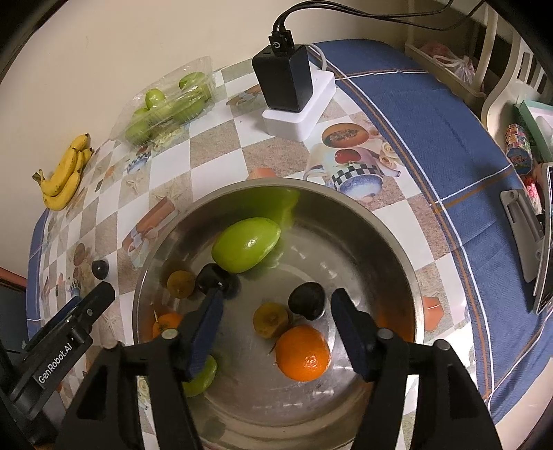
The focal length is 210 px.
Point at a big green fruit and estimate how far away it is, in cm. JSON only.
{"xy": [246, 244], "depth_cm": 15.2}
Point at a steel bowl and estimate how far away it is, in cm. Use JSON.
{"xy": [397, 249], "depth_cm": 12.4}
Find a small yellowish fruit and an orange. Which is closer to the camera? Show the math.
Small yellowish fruit: pixel (271, 320), depth: about 13.8 cm
Orange: pixel (303, 352), depth: about 11.5 cm
Depths: 11.5 < 13.8
Closer: orange
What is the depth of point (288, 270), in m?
0.169
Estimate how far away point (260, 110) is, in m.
0.236
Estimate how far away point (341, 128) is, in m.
0.202
